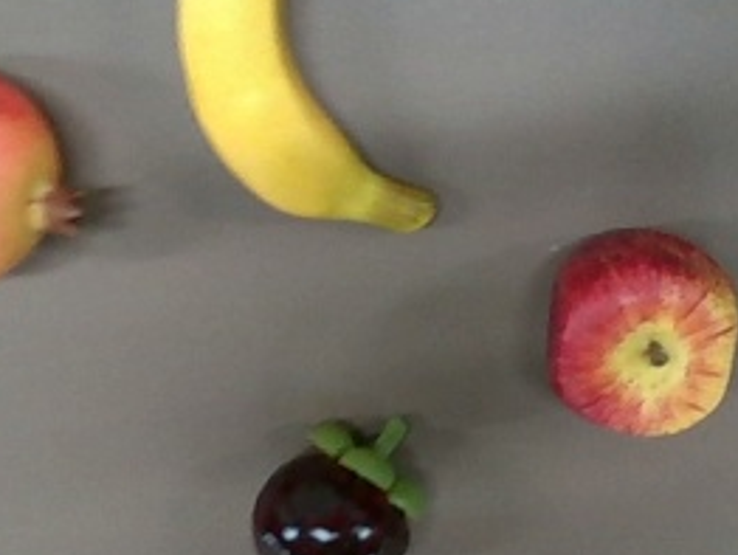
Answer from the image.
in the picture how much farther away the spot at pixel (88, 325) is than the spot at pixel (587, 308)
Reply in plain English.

From the camera, the spot at pixel (88, 325) is more distant than the spot at pixel (587, 308) by 7.7 cm.

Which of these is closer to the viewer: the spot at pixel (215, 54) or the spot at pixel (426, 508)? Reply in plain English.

Of the spot at pixel (215, 54) and the spot at pixel (426, 508), the one in front from the camera's view is the spot at pixel (215, 54).

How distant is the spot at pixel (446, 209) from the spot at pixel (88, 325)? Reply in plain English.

The estimated distance from the spot at pixel (446, 209) to the spot at pixel (88, 325) is 14.9 cm.

